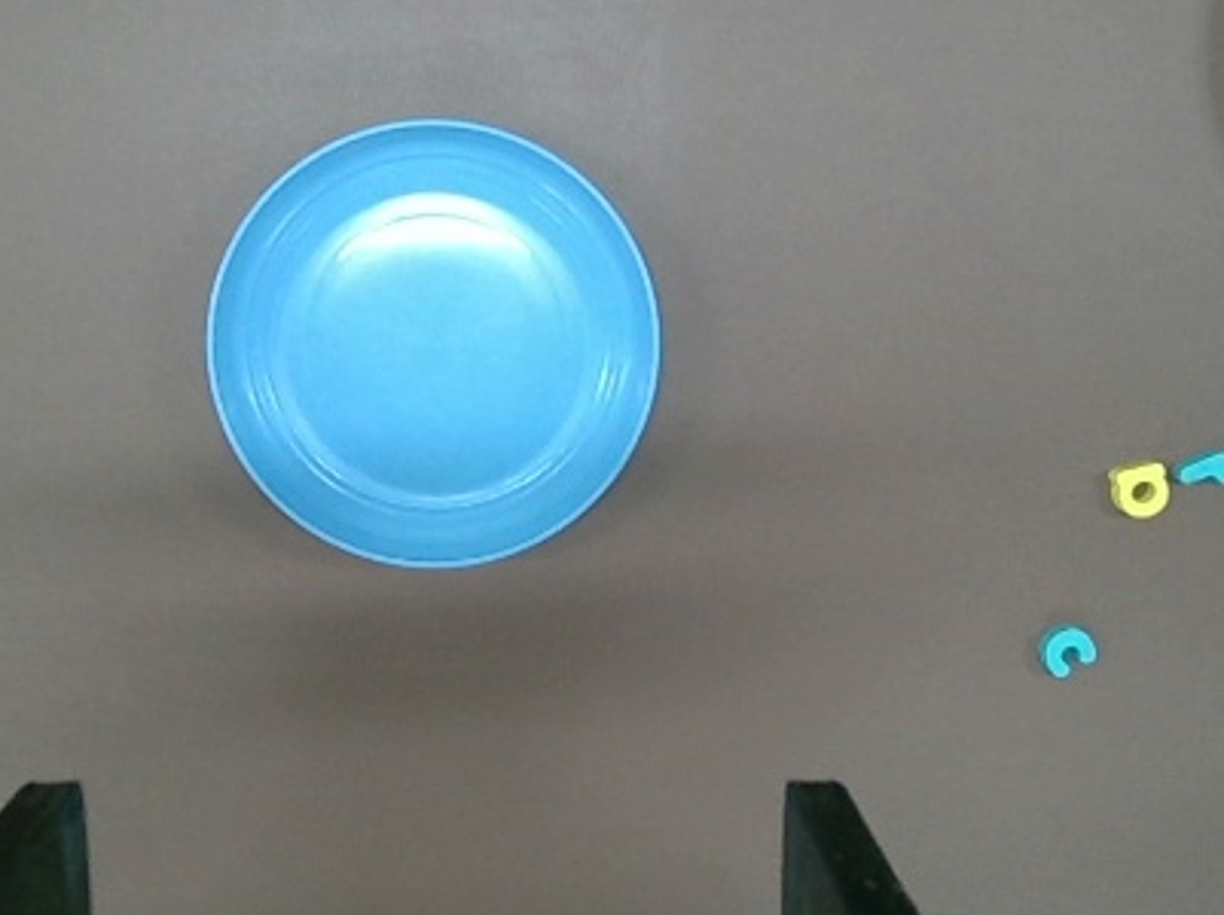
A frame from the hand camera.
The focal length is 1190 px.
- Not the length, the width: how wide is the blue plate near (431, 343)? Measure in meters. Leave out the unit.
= 0.198
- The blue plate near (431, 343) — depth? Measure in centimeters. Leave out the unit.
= 53.7
